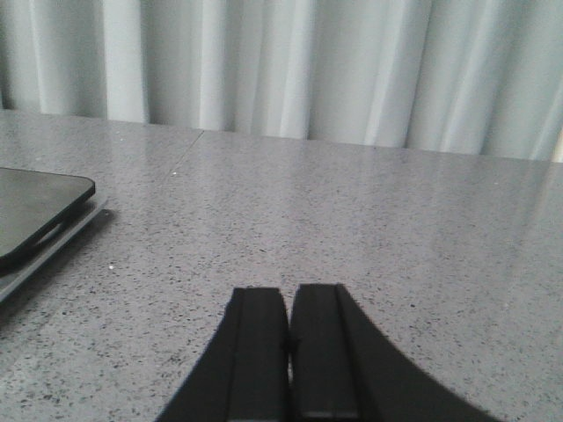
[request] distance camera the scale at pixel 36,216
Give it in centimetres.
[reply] 31.8 centimetres
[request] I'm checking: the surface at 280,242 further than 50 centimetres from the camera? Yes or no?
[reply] no
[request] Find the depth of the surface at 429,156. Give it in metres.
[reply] 0.698 metres
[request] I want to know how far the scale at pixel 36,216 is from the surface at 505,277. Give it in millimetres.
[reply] 375 millimetres
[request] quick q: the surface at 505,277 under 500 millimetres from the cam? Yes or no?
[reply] yes
